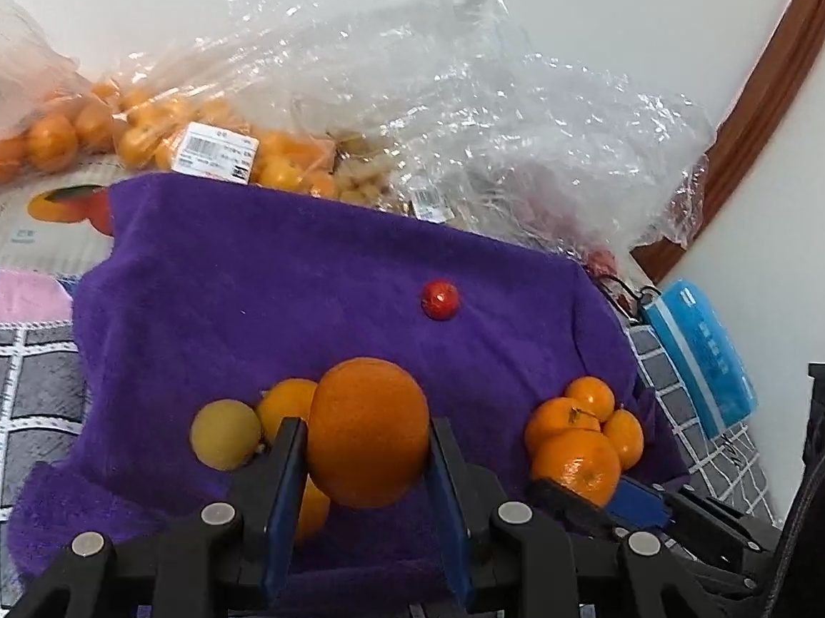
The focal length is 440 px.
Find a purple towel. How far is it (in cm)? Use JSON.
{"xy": [226, 289], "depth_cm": 21.7}
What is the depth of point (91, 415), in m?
0.13
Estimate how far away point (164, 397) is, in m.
0.16
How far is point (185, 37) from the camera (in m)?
0.23
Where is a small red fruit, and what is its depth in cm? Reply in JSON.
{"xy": [441, 295], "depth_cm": 26.5}
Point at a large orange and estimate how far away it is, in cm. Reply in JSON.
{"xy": [369, 417], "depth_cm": 10.3}
